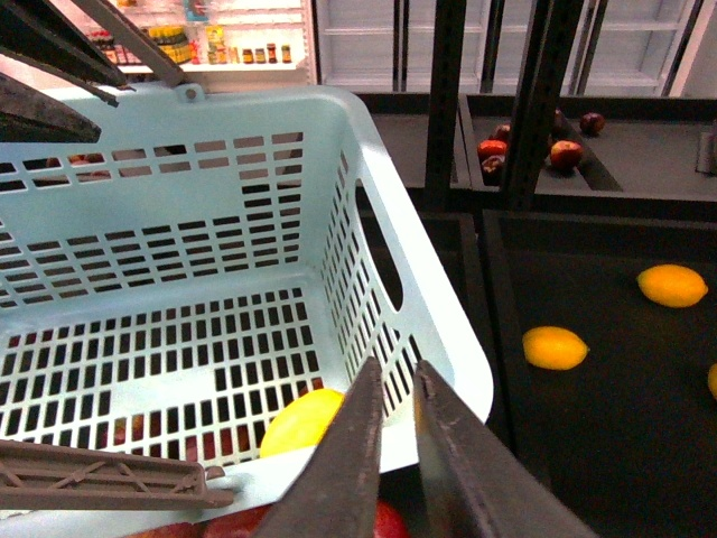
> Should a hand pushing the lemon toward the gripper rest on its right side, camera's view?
No.
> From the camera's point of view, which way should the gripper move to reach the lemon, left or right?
Left.
